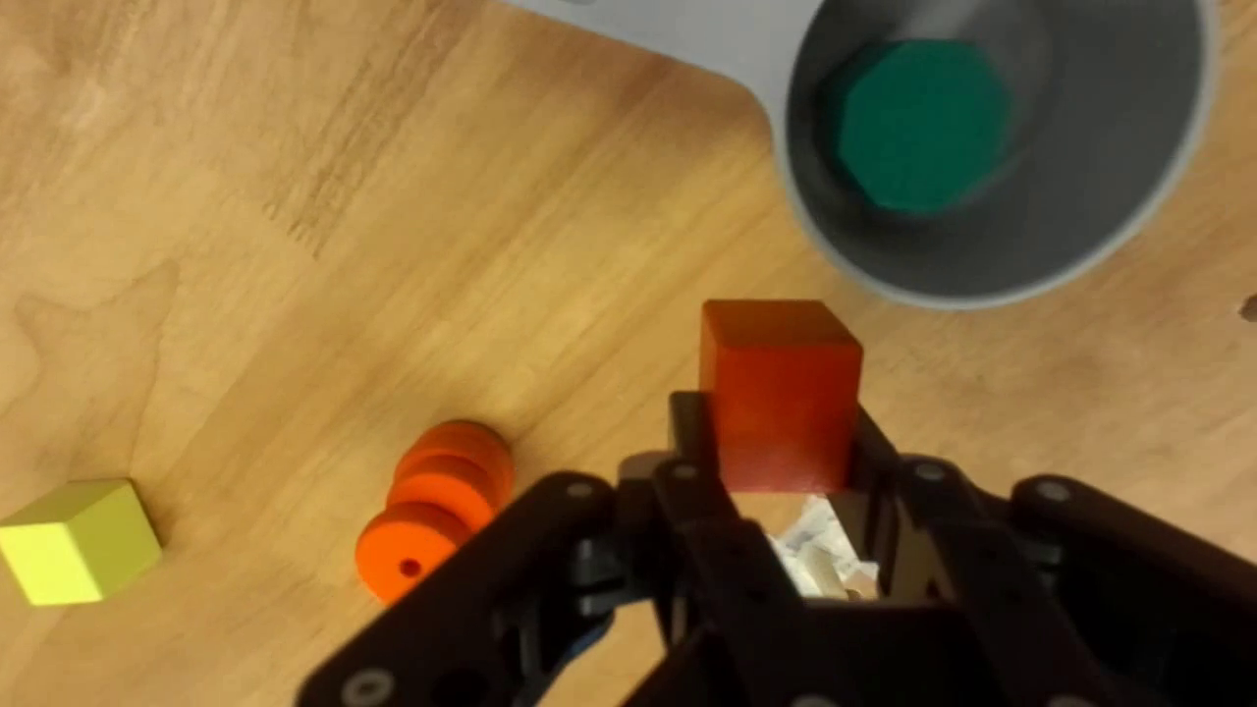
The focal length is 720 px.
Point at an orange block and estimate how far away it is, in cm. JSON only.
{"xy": [786, 402], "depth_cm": 14.2}
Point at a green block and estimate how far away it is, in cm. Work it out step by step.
Location: (924, 129)
Edge pixels: (912, 214), (928, 40)
Size in the image = √((928 − 912)² + (214 − 40)²) = 175 px
Physical size ≈ 3.9 cm
Distance = focal length × physical size / size in the image = 720 × 3.9 / 175 = 16.0 cm
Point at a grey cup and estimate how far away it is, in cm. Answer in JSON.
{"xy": [967, 297], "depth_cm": 16.6}
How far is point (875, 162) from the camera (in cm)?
17.2
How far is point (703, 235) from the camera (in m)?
0.221
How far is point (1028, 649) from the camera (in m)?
0.077
